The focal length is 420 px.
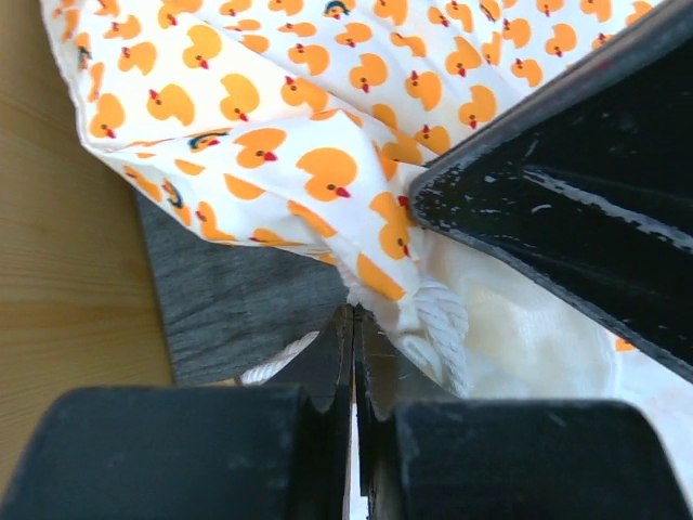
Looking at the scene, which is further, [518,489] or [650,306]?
[650,306]

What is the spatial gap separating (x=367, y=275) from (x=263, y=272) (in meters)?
0.165

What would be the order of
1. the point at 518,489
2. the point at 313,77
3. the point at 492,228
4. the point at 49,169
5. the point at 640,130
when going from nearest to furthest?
the point at 518,489, the point at 640,130, the point at 492,228, the point at 313,77, the point at 49,169

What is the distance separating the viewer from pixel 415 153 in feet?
0.516

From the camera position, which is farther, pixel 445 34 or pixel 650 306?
pixel 445 34

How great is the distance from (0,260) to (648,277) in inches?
7.96

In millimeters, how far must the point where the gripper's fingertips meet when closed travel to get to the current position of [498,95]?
106

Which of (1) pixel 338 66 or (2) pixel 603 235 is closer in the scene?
(2) pixel 603 235

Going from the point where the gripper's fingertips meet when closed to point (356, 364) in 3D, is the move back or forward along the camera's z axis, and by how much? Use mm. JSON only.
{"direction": "back", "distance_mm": 57}

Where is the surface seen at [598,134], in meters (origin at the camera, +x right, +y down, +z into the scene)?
(0.041, -0.021, 0.071)

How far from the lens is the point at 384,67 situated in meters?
0.169

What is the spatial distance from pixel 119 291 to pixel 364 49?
0.171 meters

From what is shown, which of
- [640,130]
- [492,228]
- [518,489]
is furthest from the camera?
[492,228]

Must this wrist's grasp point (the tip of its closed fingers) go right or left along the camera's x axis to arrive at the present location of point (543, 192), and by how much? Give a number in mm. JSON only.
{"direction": "right", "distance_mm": 37}

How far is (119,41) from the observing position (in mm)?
157

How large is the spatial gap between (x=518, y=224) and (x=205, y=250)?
0.203 meters

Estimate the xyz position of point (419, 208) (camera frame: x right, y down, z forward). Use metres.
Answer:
(0.018, -0.014, 0.112)

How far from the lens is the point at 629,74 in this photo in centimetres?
6.3

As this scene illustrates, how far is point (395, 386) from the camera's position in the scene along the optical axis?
0.078 metres

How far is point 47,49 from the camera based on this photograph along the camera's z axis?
22.1cm

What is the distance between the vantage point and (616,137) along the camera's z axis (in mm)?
69

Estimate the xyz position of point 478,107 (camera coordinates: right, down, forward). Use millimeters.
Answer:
(51, -62, 170)

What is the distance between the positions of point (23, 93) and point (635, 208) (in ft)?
0.806

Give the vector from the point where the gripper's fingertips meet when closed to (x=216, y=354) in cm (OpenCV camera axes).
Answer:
(-8.0, 3.5, 9.5)

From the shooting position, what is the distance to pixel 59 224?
192 millimetres

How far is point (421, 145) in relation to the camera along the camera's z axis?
0.166 meters
